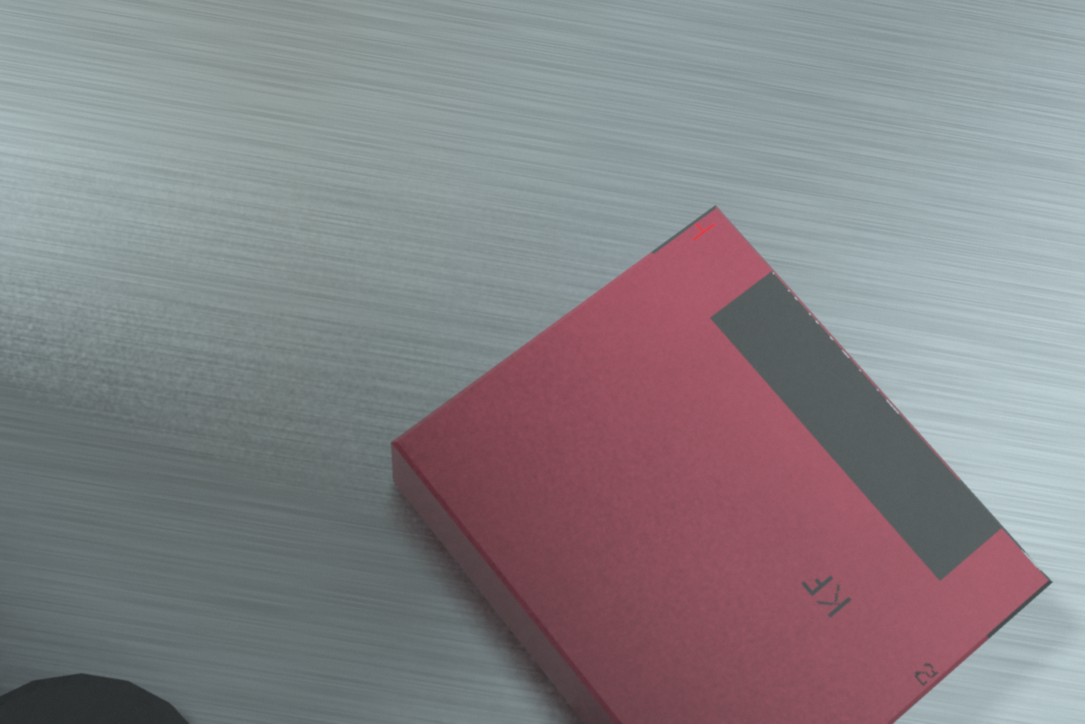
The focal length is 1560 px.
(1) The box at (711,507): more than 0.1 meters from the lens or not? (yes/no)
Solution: Yes
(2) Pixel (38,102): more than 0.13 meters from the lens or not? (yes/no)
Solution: Yes
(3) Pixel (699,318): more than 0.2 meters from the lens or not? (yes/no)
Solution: Yes
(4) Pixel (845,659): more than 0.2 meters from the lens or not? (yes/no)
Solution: Yes
